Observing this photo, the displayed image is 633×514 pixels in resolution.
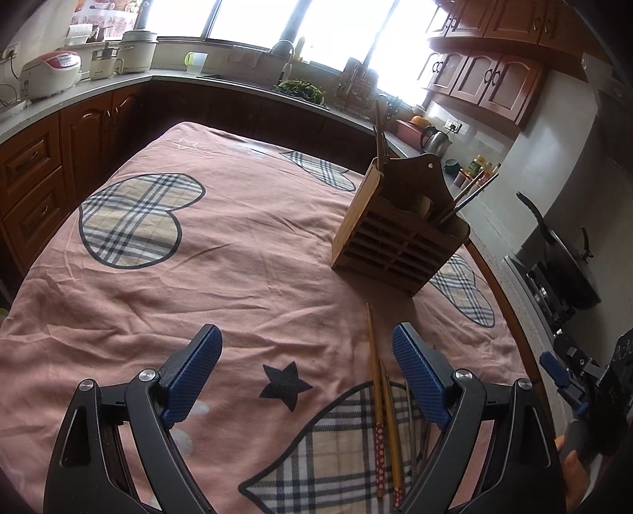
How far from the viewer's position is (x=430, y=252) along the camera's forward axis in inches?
11.37

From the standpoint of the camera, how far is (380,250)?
0.971 ft

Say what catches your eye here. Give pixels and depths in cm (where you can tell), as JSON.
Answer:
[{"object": "black star", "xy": [285, 383], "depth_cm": 18.8}, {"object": "wok", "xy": [561, 253]}, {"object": "slatted wooden utensil holder", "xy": [400, 233], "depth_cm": 27.6}, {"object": "rice cooker", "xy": [49, 73]}]

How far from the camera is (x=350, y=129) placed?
48.17 inches

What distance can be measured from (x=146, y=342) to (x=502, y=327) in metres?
0.591

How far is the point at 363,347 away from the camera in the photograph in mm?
245

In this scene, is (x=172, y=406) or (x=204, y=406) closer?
(x=172, y=406)

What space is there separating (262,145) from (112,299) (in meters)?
0.502

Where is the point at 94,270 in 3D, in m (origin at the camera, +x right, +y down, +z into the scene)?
(-0.211, 0.011, 0.178)

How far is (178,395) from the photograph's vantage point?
0.225ft

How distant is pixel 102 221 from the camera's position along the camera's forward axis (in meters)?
0.221

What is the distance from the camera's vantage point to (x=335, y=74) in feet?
4.602

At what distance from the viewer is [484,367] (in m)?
0.270

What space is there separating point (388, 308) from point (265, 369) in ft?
0.608

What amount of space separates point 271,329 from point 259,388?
5.8 centimetres

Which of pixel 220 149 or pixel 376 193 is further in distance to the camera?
pixel 220 149

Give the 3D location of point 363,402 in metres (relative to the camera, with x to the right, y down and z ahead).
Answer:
(0.056, 0.135, 0.197)

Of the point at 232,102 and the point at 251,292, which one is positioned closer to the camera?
the point at 251,292
